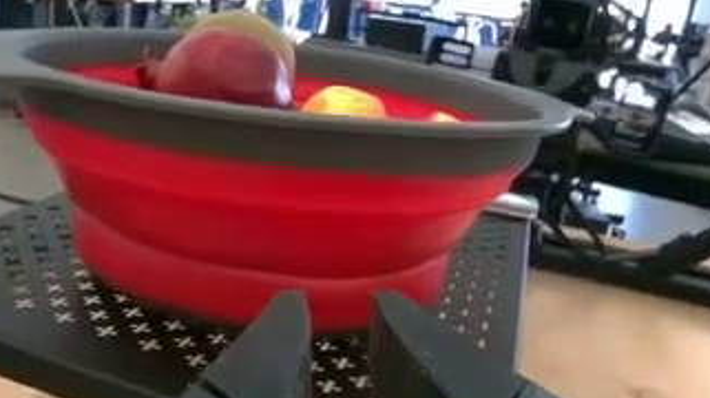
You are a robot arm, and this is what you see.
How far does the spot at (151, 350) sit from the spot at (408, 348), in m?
0.147

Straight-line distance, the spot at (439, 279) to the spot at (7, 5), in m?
4.422

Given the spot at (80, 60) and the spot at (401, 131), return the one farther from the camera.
spot at (80, 60)

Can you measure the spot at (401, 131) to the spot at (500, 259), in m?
0.178

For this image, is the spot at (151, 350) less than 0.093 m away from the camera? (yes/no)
No

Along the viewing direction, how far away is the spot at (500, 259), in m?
0.341

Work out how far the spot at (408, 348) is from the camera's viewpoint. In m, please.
0.086

